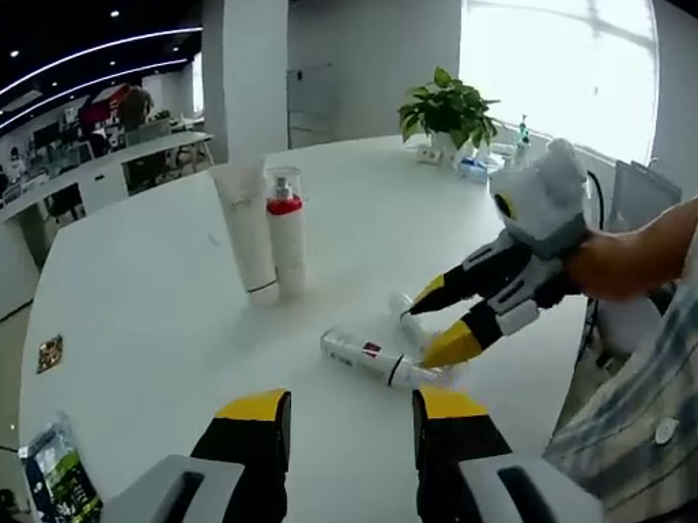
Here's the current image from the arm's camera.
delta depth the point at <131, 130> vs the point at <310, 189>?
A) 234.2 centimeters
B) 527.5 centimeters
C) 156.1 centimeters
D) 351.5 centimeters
C
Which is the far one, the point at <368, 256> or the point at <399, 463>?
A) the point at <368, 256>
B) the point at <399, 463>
A
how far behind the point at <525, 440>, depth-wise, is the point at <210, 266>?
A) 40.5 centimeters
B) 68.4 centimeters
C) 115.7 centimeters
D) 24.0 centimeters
D
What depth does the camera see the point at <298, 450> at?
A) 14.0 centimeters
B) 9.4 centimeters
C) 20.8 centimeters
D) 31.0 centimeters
C
